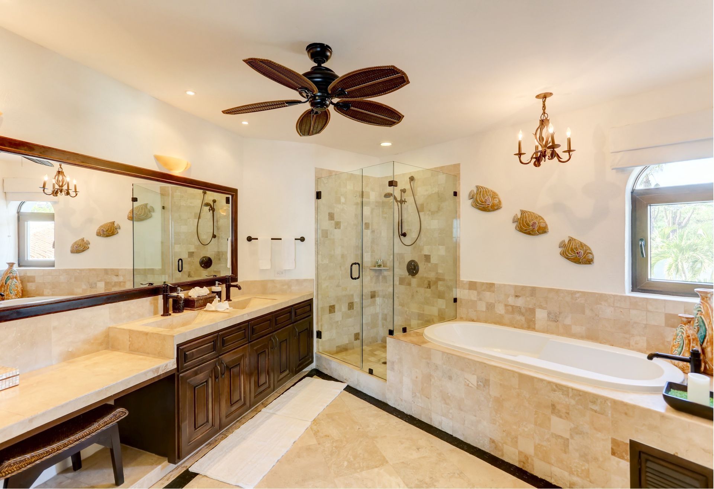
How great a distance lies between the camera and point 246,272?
134 inches

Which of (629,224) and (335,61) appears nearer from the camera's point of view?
(335,61)

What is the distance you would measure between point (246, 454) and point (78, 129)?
2.47 meters

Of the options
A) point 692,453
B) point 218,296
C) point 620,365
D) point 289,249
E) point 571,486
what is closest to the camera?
point 692,453

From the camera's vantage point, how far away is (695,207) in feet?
7.57

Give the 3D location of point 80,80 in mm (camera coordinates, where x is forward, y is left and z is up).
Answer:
(2002, 1782, 1056)

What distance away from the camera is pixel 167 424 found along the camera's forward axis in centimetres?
200

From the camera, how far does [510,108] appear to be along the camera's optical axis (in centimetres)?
267

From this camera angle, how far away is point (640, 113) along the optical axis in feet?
7.86

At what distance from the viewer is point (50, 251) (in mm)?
1891

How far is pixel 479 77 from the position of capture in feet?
7.08

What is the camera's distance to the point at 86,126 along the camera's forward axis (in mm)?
2053

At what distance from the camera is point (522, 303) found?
301 centimetres

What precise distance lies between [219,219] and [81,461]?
206 centimetres

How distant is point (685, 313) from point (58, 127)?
14.3 ft

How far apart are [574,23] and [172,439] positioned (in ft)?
11.0

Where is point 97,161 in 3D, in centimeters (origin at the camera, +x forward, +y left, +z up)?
(211, 176, 57)

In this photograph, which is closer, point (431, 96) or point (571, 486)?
point (571, 486)

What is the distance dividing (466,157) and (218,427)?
11.2 ft

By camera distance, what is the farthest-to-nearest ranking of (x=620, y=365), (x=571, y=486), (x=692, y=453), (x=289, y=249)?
(x=289, y=249) > (x=620, y=365) > (x=571, y=486) > (x=692, y=453)

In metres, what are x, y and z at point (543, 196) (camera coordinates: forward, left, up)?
(2.90, -1.74, 0.45)

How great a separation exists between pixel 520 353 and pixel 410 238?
152 centimetres
